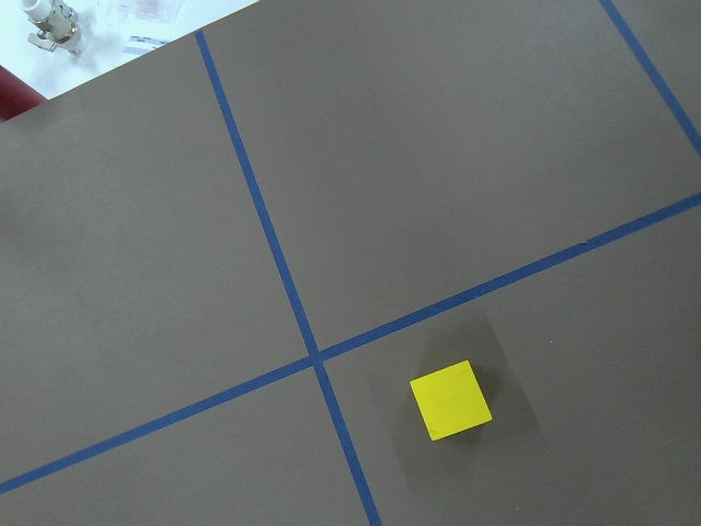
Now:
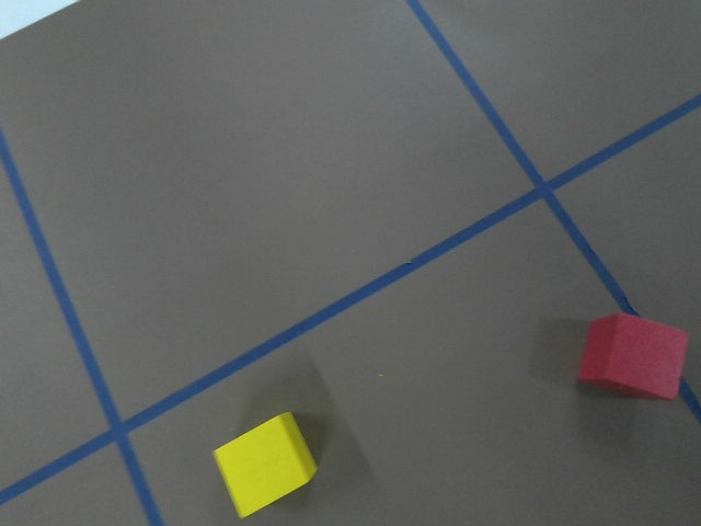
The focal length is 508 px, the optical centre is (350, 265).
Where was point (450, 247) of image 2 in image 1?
[627, 231]
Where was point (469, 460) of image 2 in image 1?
[630, 426]
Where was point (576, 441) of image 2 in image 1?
out of view
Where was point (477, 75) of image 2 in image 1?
[664, 71]
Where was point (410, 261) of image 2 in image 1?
[586, 241]
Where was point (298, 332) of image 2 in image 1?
[476, 294]
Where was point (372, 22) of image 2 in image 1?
[564, 17]
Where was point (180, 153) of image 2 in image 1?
[378, 129]
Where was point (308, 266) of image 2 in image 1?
[489, 237]
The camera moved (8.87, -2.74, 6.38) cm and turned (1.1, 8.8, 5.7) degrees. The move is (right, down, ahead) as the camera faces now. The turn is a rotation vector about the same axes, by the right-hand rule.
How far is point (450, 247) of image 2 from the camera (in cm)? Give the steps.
Match in image 1: (627, 231)
Lens distortion: small
With the camera's turn undone = (627, 231) rotated by (-1.1, -8.8, -5.7) degrees = (529, 221)
Parallax in x = 529 − 450 = 79 px
Pixels from centre = 529 − 350 = 179 px
Depth = (focal length × move right − pixels from centre × move ahead) / parallax = (508 × 8.87 − 179 × 6.38) / 79 = (4505.96 − 1142.02) / 79 = 3363.94 / 79 = 42.6 cm
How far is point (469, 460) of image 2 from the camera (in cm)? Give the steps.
Match in image 1: (630, 426)
Lens distortion: small
With the camera's turn undone = (630, 426) rotated by (-1.1, -8.8, -5.7) degrees = (551, 402)
Parallax in x = 551 − 469 = 82 px
Pixels from centre = 551 − 350 = 201 px
Depth = (focal length × move right − pixels from centre × move ahead) / parallax = (508 × 8.87 − 201 × 6.38) / 82 = (4505.96 − 1282.38) / 82 = 3223.58 / 82 = 39.3 cm
